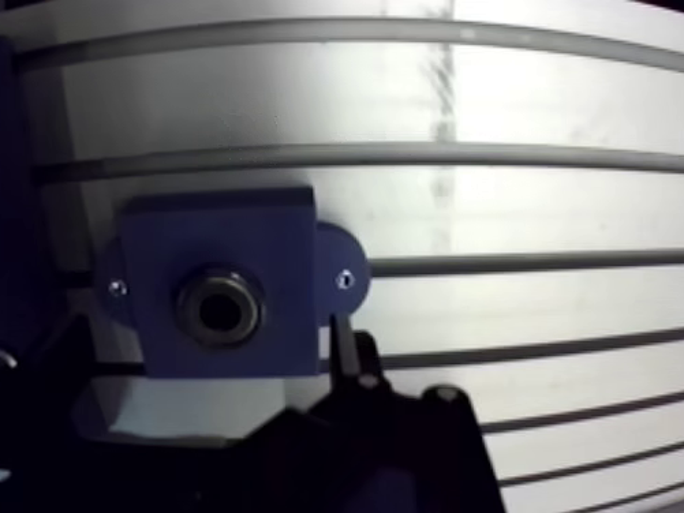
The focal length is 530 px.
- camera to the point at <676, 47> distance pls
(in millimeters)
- 194 millimeters
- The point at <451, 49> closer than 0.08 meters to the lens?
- no
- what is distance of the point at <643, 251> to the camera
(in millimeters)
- 238 millimeters
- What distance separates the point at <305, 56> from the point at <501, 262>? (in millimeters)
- 126 millimeters
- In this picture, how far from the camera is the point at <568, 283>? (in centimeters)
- 23.8 centimeters
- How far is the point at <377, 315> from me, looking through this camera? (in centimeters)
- 23.5 centimeters
